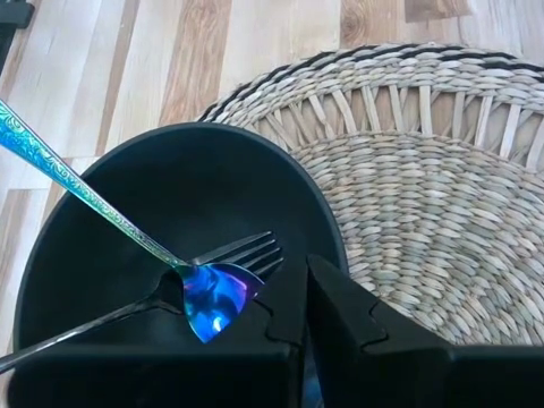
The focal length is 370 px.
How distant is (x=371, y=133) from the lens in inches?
8.93

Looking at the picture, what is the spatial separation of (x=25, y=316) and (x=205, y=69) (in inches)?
8.17

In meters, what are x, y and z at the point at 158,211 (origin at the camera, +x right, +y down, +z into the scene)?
(-0.062, 0.004, 0.201)

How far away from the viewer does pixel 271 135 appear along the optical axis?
24.7cm

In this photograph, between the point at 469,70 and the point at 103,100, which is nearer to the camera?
the point at 469,70

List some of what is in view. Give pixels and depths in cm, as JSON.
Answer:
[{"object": "iridescent blue spoon", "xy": [77, 188], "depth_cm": 17.2}, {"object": "dark round bowl", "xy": [175, 181], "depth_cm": 19.5}]

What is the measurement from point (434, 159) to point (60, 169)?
0.650 ft

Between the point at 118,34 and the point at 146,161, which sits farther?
the point at 118,34

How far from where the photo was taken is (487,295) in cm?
18.2

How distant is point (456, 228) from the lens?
196 millimetres

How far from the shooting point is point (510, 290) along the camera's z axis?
7.08 inches

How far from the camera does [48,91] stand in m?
0.329

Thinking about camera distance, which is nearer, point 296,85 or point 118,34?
point 296,85

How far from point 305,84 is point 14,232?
0.253m

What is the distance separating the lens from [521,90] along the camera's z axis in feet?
0.688

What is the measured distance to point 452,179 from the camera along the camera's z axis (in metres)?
0.205

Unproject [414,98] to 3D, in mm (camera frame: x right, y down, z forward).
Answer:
(89, -66, 229)
